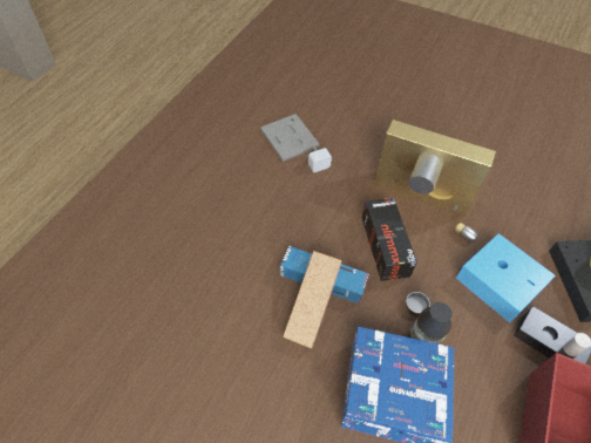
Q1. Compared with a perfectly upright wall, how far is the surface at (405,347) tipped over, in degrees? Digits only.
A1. 90

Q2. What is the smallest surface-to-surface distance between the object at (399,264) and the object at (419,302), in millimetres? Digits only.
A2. 33

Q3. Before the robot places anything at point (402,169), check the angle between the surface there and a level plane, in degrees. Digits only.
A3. 90

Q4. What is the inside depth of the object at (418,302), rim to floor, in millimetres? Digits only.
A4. 12

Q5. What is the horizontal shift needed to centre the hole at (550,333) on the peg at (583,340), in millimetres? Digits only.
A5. 33

